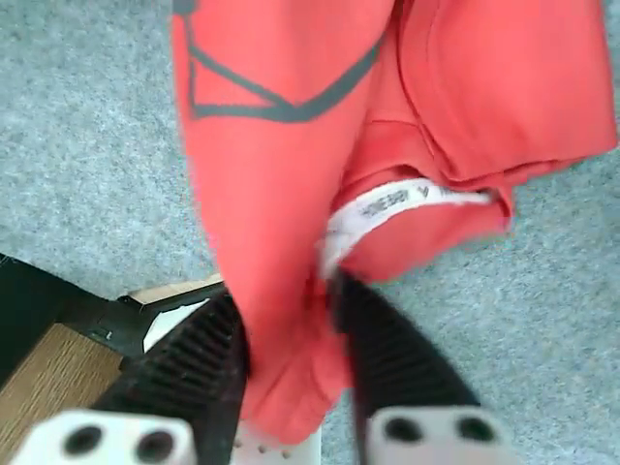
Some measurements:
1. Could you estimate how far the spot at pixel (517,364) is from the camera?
Roughly 0.250 m.
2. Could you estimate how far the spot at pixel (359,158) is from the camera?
Roughly 0.158 m.
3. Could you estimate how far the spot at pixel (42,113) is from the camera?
Roughly 0.189 m.
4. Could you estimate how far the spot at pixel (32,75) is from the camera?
Roughly 0.181 m.
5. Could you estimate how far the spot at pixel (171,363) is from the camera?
Roughly 0.094 m.
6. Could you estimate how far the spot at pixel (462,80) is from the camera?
Roughly 0.153 m.
